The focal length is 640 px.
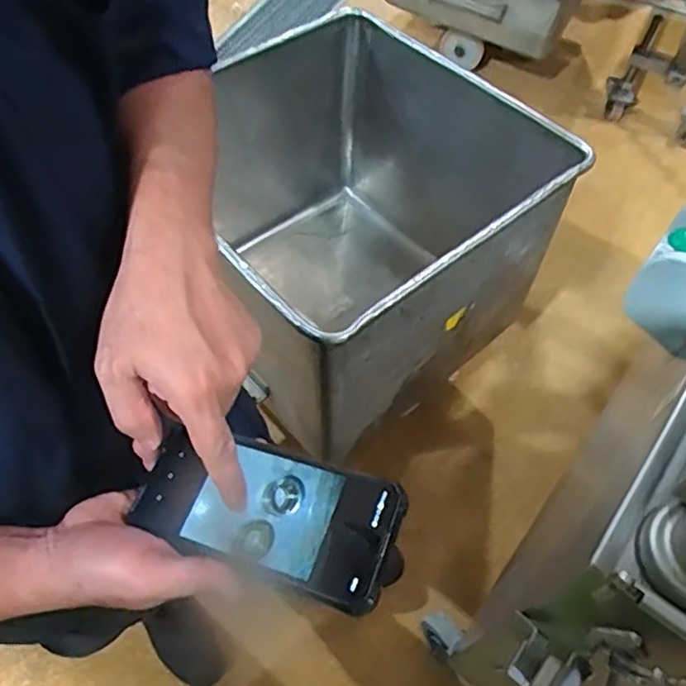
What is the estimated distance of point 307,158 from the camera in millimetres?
1795

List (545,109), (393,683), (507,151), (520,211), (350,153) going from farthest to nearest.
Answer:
(545,109)
(350,153)
(507,151)
(393,683)
(520,211)

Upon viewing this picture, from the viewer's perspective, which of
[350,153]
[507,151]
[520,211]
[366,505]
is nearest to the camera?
[366,505]

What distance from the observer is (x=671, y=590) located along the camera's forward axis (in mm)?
531

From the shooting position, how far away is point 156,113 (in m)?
0.454

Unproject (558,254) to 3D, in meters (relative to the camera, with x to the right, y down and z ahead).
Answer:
(0.759, -0.310, 2.269)

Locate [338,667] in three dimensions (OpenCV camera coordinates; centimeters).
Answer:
(-0.9, 67.3, 133.5)

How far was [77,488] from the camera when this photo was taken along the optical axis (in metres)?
0.450

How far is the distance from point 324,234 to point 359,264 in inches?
6.18

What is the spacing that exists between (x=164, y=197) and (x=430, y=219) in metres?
1.457

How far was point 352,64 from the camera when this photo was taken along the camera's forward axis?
1.544 meters

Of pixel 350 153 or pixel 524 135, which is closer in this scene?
pixel 524 135

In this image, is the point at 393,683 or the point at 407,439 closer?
the point at 393,683

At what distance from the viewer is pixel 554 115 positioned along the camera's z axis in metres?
2.606

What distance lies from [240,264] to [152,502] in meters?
0.627

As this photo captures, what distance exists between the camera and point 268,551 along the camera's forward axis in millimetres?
396

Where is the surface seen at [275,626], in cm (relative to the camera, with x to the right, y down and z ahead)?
(-14.1, 59.6, 135.0)

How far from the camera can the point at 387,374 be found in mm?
1149

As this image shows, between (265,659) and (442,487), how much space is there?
0.549m

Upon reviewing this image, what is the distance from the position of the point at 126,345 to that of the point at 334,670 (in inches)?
46.39

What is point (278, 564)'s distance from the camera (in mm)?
389

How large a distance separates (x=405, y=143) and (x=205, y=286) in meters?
1.356

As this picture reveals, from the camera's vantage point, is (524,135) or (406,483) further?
(406,483)
